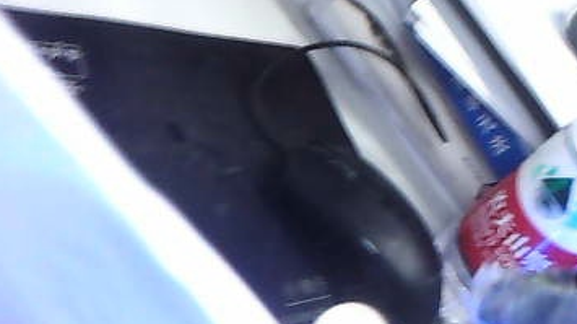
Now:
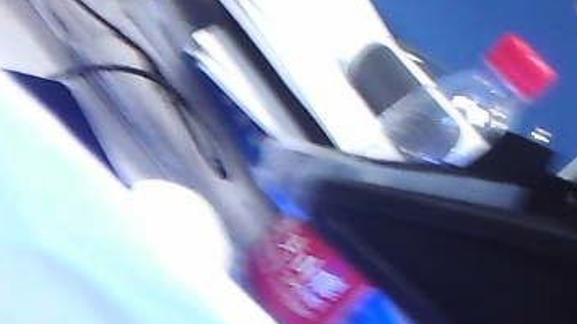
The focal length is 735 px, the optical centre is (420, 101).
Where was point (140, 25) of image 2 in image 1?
out of view
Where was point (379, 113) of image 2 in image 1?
out of view
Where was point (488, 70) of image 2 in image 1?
out of view
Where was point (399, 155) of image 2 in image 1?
out of view
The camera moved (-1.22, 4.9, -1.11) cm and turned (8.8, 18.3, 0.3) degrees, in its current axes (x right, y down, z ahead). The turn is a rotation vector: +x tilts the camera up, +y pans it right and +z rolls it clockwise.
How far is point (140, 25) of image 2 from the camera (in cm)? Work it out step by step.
In image 1: out of view, so can't triangulate
Depth ≈ 49.9 cm
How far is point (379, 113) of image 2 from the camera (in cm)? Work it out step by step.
In image 1: out of view, so can't triangulate
Depth ≈ 48.1 cm
